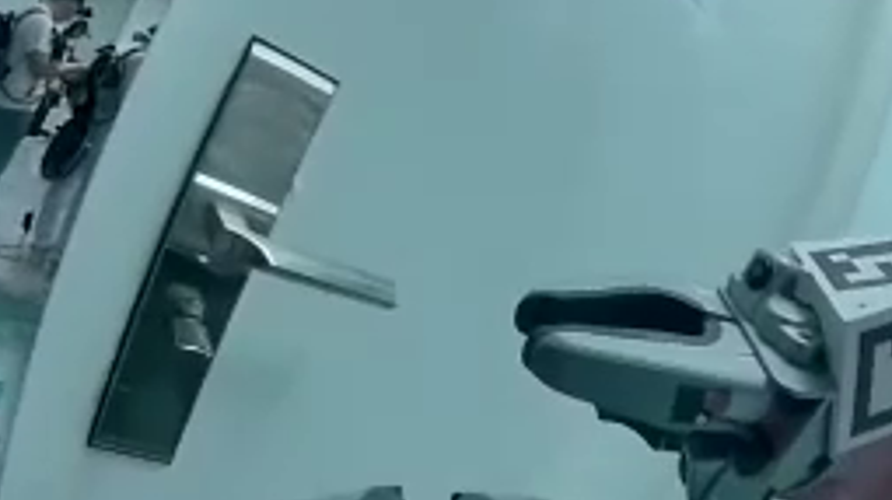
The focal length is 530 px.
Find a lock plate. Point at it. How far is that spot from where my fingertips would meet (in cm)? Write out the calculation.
Where the fingertips would meet: at (459, 484), depth ≈ 11.0 cm
Lock plate: at (211, 267), depth ≈ 34.8 cm
Ahead = object depth - fingertip depth = 34.8 - 11.0 = 23.8 cm
Right of the fingertips ≈ -15.4 cm
Down from the fingertips ≈ -3.6 cm
Distance = √(ahead² + right² + down²) = √(23.8² + (-15.4)² + (-3.6)²) = 28.6 cm
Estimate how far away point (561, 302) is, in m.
0.25
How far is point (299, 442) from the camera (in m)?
0.43
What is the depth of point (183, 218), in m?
0.33
